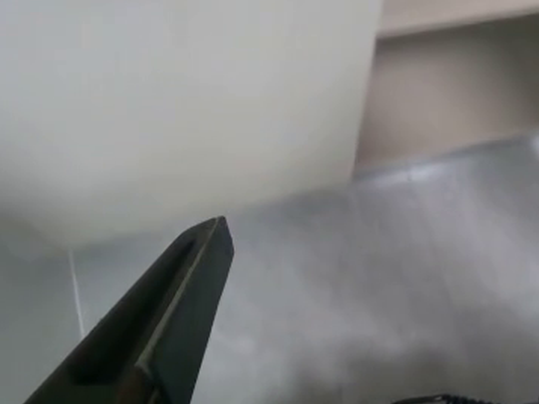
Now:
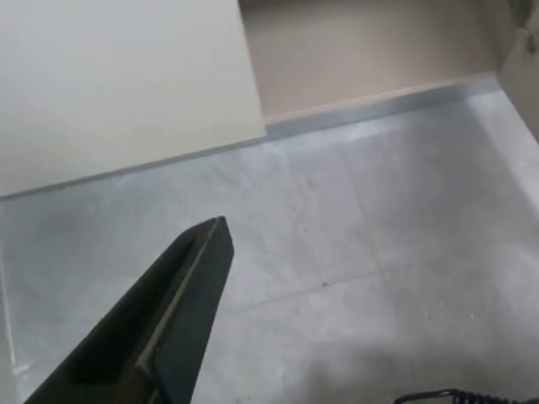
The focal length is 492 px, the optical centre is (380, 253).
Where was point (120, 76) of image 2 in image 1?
[234, 139]
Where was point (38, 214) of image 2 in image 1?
[114, 261]
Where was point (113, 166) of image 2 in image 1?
[196, 215]
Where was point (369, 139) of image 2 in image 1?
[439, 182]
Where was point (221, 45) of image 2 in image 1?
[336, 109]
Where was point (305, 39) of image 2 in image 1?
[385, 87]
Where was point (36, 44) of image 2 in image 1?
[169, 116]
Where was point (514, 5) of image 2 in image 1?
out of view
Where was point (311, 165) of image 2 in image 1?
[384, 208]
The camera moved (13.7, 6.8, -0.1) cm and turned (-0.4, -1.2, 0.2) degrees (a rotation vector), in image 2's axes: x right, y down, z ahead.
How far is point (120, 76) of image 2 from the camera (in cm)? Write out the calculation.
Same point in image 1: (234, 139)
Lens distortion: small
Without the rotation = (234, 139) rotated by (0.4, 1.2, -0.2) degrees = (245, 137)
Disparity in x = 245 − 120 = 125 px
Pixels from centre = 245 − 380 = -135 px
Depth = (focal length × move right − pixels from centre × move ahead) / disparity = (492 × 13.7 − (-135) × (-0.1)) / 125 = (6740.4 − 13.5) / 125 = 6726.9 / 125 = 53.8 cm
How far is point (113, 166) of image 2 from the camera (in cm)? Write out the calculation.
Same point in image 1: (196, 215)
Lens distortion: small
Without the rotation = (196, 215) rotated by (0.4, 1.2, -0.2) degrees = (207, 212)
Disparity in x = 207 − 113 = 94 px
Pixels from centre = 207 − 380 = -173 px
Depth = (focal length × move right − pixels from centre × move ahead) / disparity = (492 × 13.7 − (-173) × (-0.1)) / 94 = (6740.4 − 17.3) / 94 = 6723.1 / 94 = 71.5 cm
